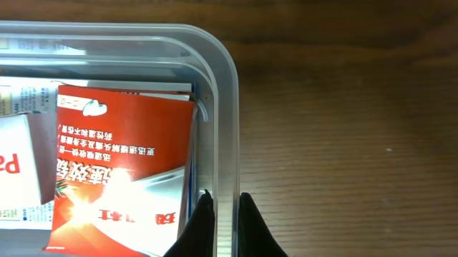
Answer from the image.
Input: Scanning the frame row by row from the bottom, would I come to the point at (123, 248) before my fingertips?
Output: yes
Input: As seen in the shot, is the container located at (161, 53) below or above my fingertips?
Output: above
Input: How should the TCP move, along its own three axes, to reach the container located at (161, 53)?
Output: 4.9 cm left, 5.0 cm up, 10.7 cm forward
